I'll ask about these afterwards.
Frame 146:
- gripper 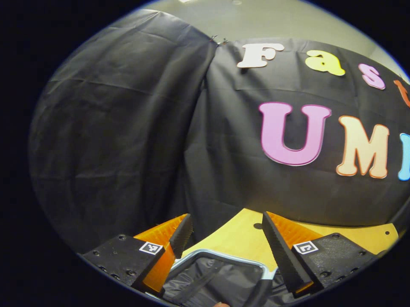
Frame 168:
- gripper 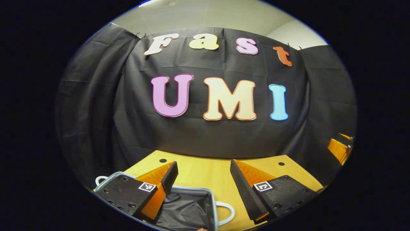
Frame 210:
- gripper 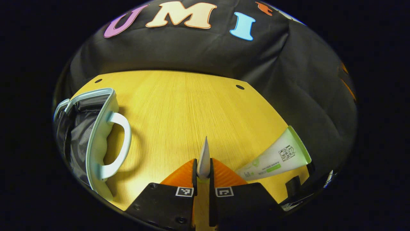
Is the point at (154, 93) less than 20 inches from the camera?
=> Yes
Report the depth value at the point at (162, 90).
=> 13.6 inches
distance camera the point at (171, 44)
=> 15.1 inches
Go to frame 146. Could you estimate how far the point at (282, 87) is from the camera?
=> 19.4 inches
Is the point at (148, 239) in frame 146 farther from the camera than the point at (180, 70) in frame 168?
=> No
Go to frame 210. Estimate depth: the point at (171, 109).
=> 11.1 inches
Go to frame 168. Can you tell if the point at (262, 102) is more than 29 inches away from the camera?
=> No
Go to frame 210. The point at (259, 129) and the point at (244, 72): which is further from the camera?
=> The point at (244, 72)
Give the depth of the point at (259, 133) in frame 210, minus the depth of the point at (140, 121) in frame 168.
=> -15.9 inches
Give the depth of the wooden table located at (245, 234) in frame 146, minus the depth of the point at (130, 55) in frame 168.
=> -5.5 inches
